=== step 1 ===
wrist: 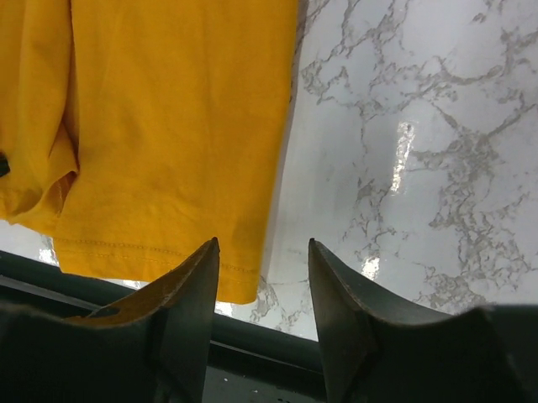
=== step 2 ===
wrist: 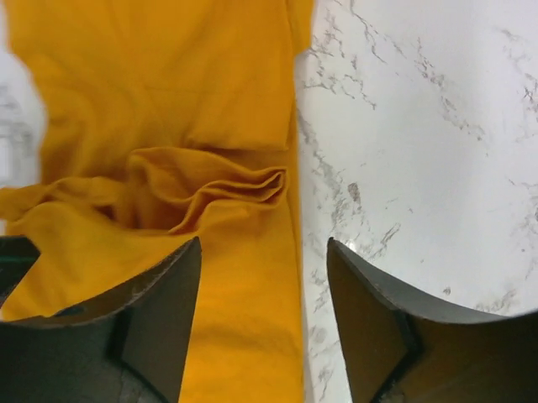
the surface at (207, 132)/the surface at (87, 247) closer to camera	the surface at (87, 247)
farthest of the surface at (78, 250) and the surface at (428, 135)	the surface at (428, 135)
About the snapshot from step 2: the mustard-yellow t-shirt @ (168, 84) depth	22 cm
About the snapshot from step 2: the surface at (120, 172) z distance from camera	22 cm
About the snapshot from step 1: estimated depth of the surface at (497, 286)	15 cm
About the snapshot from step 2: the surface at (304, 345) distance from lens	24 cm
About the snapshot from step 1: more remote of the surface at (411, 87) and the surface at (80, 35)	the surface at (80, 35)
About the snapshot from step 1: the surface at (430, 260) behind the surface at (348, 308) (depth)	8 cm
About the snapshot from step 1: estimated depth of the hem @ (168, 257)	18 cm
